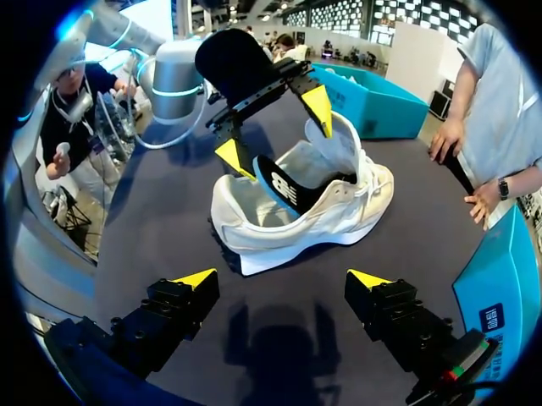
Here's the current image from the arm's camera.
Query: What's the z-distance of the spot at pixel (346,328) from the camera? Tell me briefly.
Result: The spot at pixel (346,328) sits 17.6 cm from the camera.
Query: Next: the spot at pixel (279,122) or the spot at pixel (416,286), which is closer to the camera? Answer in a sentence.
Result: Of the spot at pixel (279,122) and the spot at pixel (416,286), the camera is closer to the spot at pixel (416,286).
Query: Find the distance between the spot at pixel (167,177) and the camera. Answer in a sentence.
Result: The spot at pixel (167,177) has a depth from the camera of 32.5 cm.
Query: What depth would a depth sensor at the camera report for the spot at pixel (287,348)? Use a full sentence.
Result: The camera's distance to the spot at pixel (287,348) comes out to 16.3 cm.
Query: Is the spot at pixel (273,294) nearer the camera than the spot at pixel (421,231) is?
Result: yes
